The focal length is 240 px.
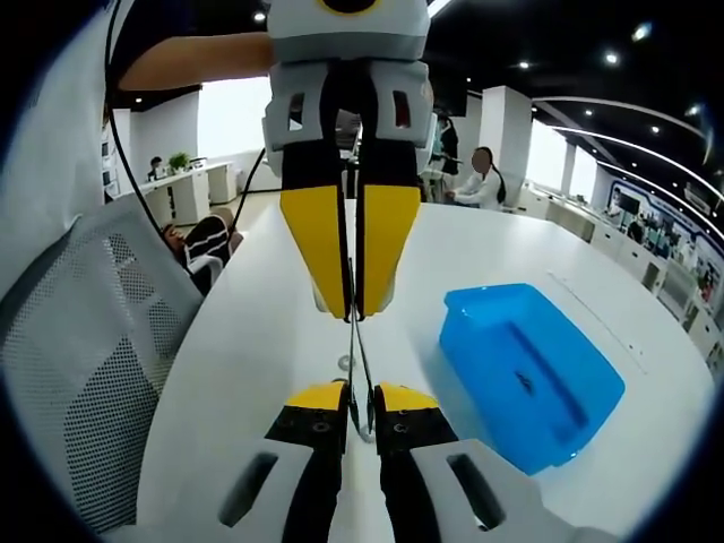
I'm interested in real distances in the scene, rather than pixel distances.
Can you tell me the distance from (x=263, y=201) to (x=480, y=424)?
13.252 ft

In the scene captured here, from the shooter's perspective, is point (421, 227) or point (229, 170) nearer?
point (421, 227)

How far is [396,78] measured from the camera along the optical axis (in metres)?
0.086

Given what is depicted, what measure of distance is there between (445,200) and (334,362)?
2.261 m

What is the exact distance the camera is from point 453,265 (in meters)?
0.365

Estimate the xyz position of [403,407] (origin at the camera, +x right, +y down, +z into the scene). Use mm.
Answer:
(16, 52, 85)

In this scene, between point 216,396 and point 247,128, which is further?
point 247,128

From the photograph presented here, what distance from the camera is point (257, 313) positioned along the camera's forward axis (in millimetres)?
234

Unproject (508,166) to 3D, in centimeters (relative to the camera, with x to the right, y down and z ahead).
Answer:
(254.6, -193.7, 332.1)

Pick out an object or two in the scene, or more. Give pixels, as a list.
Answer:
- tweezers [363,350]

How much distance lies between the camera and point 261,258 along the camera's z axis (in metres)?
0.342

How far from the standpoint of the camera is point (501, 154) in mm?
3203

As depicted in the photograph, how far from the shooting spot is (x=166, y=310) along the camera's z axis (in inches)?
7.73

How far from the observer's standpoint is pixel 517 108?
273.0 cm

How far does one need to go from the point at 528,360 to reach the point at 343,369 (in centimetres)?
18.5

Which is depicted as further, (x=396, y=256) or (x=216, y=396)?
(x=216, y=396)

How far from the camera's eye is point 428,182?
85.51 inches

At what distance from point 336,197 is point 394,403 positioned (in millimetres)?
84
